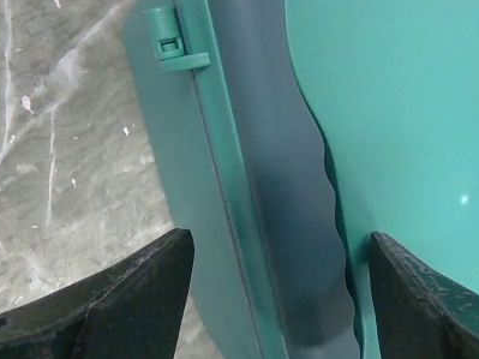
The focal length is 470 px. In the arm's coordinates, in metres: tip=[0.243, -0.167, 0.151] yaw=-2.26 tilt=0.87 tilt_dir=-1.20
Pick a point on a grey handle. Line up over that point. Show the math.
Grey handle: pixel (275, 135)
Where the gripper would land: (301, 243)
Gap right in the picture ≈ -0.014 m
Gap up in the picture ≈ 0.035 m
Picture right, in the arm's axes = (cos(yaw), sin(yaw)) = (cos(-2.26), sin(-2.26)) = (-0.636, -0.772)
Picture up, in the arm's axes = (-sin(yaw), cos(yaw)) = (0.772, -0.636)
Move = gap right × picture right + gap up × picture up = -0.014 × (-0.636, -0.772) + 0.035 × (0.772, -0.636) = (0.036, -0.011) m
Target = tip + move = (0.243, -0.167) + (0.036, -0.011) = (0.279, -0.178) m
Length of the move = √(0.036² + (-0.011)²) = 0.038 m
Lined up before moving (within 0.02 m)? 0.038 ≥ 0.02, so no
